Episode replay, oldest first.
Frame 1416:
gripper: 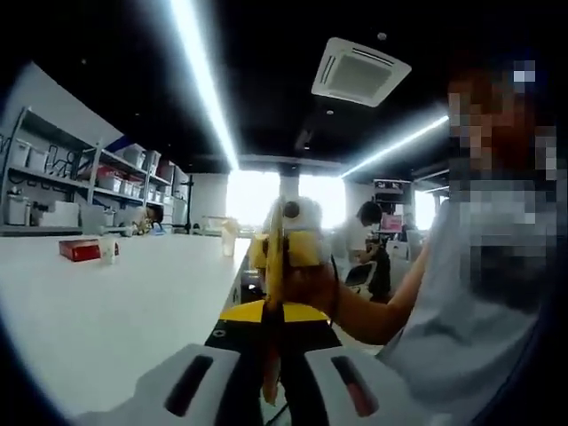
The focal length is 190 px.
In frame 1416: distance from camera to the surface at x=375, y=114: 2.5 metres
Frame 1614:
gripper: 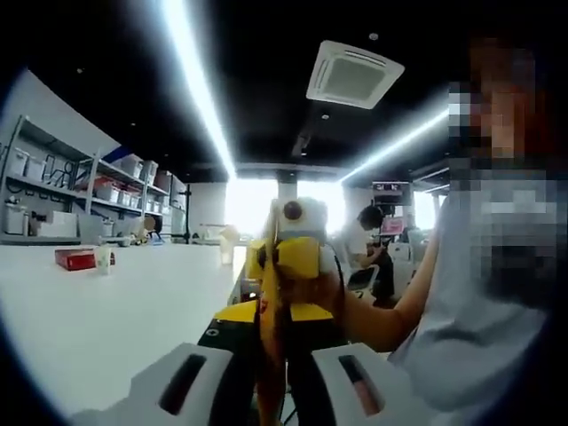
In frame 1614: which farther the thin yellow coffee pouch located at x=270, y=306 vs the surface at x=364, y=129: the surface at x=364, y=129
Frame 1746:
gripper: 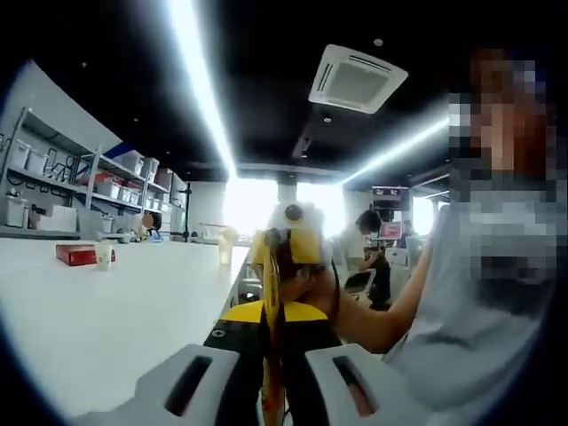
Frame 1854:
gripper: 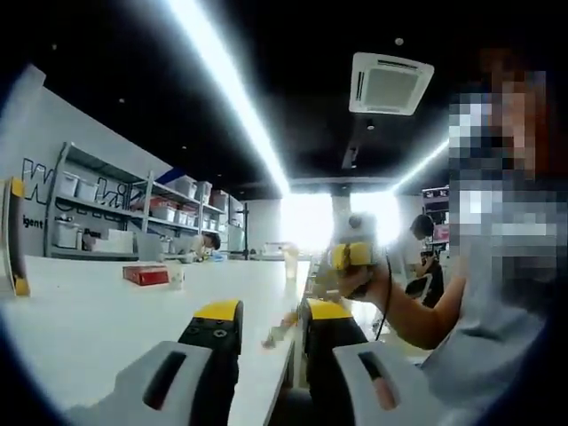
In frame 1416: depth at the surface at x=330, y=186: 5.4 metres
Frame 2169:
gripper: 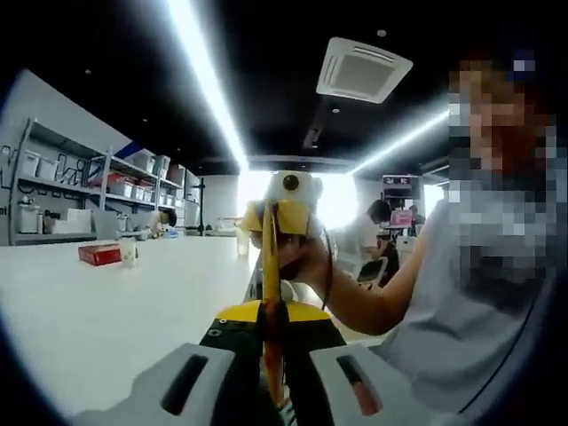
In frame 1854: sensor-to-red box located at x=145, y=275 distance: 0.5 metres
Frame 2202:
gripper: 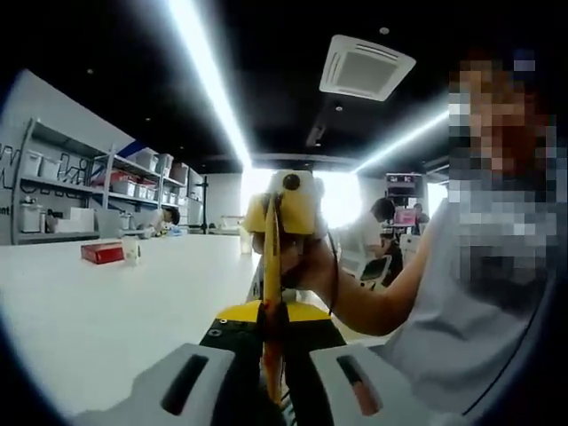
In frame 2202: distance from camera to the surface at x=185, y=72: 1.7 metres
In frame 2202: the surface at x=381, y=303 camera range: 0.3 metres
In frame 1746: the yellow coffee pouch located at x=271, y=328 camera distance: 0.1 metres
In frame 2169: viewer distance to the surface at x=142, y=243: 1.1 metres
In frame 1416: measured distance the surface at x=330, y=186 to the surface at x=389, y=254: 3.6 metres
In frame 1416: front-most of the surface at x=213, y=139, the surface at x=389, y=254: the surface at x=389, y=254
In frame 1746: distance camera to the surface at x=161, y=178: 3.9 metres
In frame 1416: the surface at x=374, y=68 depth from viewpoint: 1.3 metres
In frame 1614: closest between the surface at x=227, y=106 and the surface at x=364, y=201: the surface at x=227, y=106
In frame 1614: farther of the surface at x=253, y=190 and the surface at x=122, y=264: the surface at x=253, y=190
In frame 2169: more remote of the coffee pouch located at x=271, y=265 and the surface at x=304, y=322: the coffee pouch located at x=271, y=265
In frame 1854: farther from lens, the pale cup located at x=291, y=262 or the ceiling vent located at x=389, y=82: the ceiling vent
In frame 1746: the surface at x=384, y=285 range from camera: 1.8 metres
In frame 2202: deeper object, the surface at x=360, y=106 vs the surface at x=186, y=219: the surface at x=186, y=219
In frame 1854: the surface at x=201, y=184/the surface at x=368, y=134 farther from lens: the surface at x=201, y=184
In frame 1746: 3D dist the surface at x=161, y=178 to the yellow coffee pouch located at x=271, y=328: 4.9 metres
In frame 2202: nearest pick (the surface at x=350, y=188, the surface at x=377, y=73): the surface at x=377, y=73
